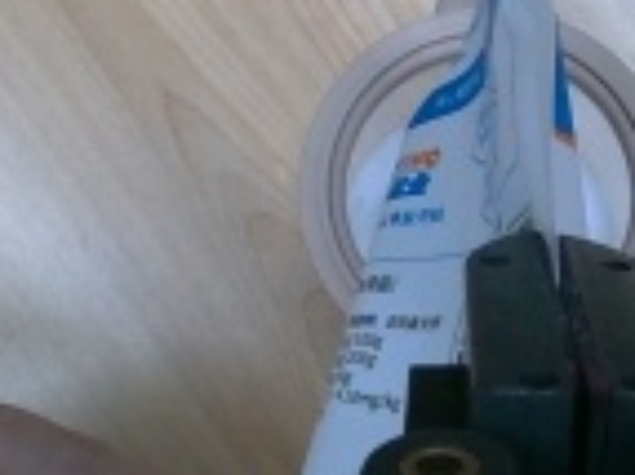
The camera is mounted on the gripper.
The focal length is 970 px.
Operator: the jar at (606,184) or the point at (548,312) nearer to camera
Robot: point at (548,312)
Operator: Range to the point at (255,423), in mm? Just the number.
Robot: 290
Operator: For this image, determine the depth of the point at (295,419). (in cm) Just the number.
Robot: 28.8
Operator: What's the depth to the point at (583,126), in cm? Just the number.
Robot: 19.7
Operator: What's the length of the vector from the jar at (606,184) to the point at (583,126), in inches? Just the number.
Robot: 0.5
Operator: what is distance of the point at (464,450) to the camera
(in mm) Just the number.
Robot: 76
